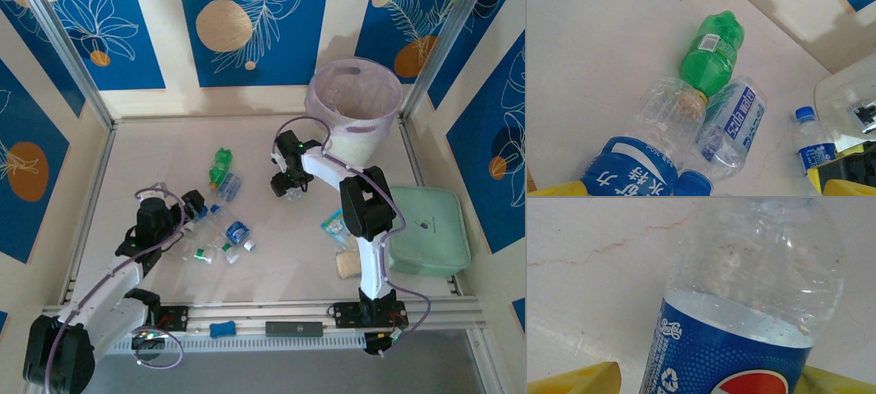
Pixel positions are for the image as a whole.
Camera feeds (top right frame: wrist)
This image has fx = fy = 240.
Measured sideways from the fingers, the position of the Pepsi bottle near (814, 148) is eighteen centimetres right.
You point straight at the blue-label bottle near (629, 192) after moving five centimetres left and four centimetres down.
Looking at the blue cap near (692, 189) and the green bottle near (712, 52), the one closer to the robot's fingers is the blue cap.
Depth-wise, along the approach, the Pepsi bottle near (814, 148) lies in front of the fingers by twenty-four centimetres.
